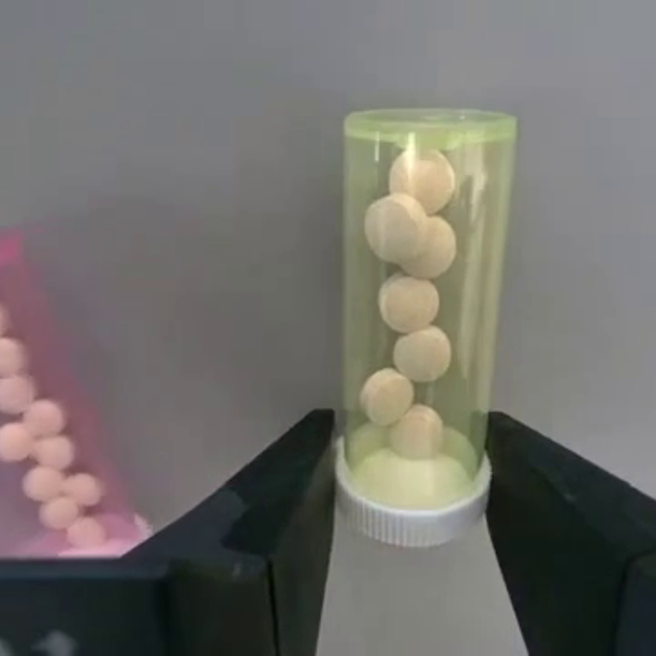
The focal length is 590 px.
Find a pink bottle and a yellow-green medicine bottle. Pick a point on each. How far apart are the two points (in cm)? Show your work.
Pink bottle: pixel (6, 410), depth ≈ 9.5 cm
Yellow-green medicine bottle: pixel (420, 310), depth ≈ 7.9 cm
Gap across the image ≈ 6.7 cm
Depth gap = 9.5 - 7.9 = 1.6 cm
Total distance = sqrt(gap across the image^2 + depth gap^2) = sqrt(6.7^2 + 1.6^2) = 6.9 cm
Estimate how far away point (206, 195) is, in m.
0.092
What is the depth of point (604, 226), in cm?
10.0
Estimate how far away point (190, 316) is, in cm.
10.0
